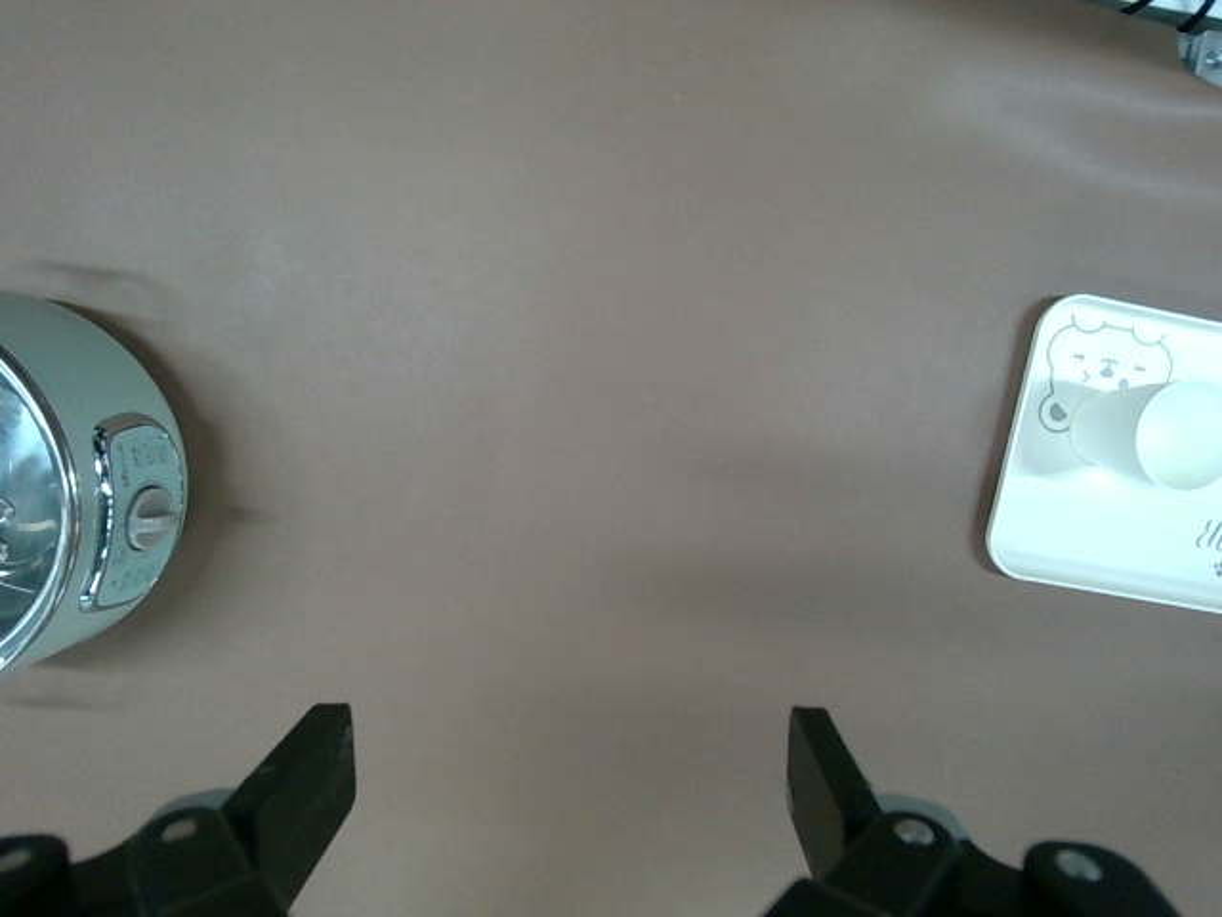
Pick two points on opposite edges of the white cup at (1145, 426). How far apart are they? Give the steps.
Real size ≈ 6.3 cm
Edges: (1145, 386), (1145, 478)
Size in pixels = 478 - 386 = 92 px
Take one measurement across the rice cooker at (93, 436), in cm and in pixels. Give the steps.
Real size ≈ 19.9 cm
Edges: (93, 325), (93, 633)
Size in pixels = 633 - 325 = 308 px
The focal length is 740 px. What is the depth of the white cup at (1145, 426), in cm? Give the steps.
Distance from the camera = focal length · real size / size in pixels = 740 · 6.3 / 92 = 50.7 cm
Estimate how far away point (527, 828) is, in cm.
58.2
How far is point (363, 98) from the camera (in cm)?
51.7
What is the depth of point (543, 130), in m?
0.527
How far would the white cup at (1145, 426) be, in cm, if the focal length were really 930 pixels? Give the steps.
Distance from the camera = focal length · real size / size in pixels = 930 · 6.3 / 92 = 63.7 cm
